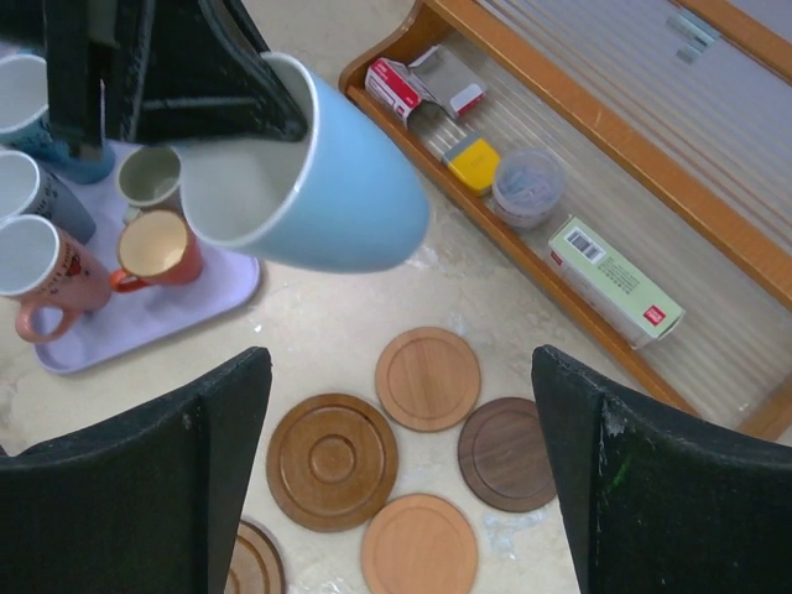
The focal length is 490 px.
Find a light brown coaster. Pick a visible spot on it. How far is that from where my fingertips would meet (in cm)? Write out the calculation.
Where the fingertips would meet: pixel (400, 355), depth ≈ 15.0 cm
Light brown coaster: pixel (427, 368), depth ≈ 41.9 cm
Ahead = object depth - fingertip depth = 41.9 - 15.0 = 26.9 cm
Right of the fingertips ≈ 2.1 cm
Down from the fingertips ≈ 4.0 cm
Total distance = √(ahead² + right² + down²) = √(26.9² + 2.1² + 4.0²) = 27.3 cm
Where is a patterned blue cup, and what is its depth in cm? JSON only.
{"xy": [22, 71], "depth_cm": 43.6}
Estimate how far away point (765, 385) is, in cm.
40.1
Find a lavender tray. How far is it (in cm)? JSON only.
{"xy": [150, 314], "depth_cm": 45.5}
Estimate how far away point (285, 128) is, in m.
0.227
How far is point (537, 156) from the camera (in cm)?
41.8
